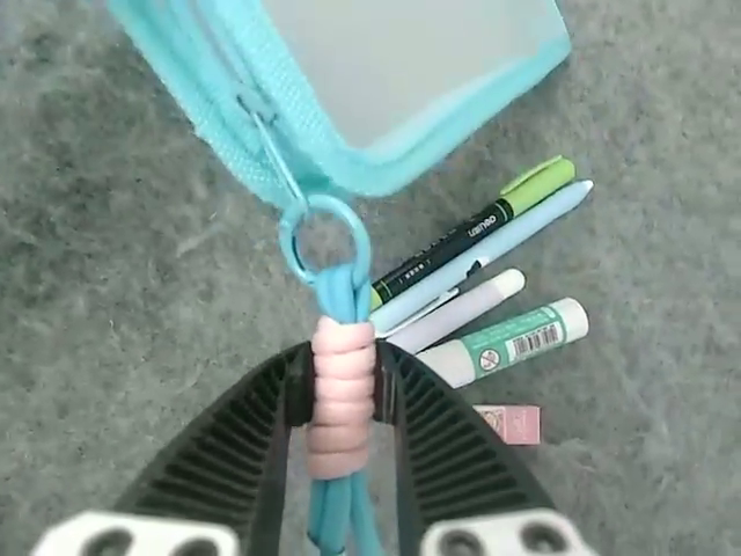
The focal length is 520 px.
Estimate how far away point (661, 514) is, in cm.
25.7
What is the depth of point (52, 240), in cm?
20.8
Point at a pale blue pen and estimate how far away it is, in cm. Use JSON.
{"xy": [521, 226], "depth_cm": 24.8}
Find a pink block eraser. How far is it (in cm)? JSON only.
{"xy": [511, 423], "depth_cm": 22.9}
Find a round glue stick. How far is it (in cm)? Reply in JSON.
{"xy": [511, 342], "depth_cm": 23.1}
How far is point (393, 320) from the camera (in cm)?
22.7
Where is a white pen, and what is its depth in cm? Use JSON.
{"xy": [462, 307], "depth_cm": 23.6}
